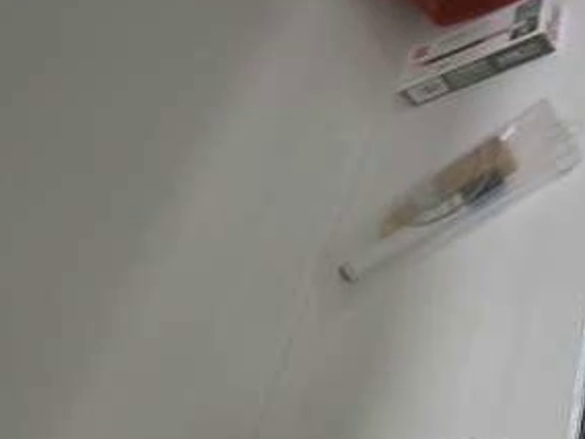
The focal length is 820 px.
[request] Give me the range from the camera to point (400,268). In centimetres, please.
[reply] About 57.3 cm.
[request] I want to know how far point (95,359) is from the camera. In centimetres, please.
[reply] About 45.4 cm.
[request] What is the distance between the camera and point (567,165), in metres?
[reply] About 0.510 m.
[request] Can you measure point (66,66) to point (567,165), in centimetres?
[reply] About 30.4 cm.
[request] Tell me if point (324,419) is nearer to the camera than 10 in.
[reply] Nope.
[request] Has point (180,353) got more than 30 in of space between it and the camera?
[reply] Nope.
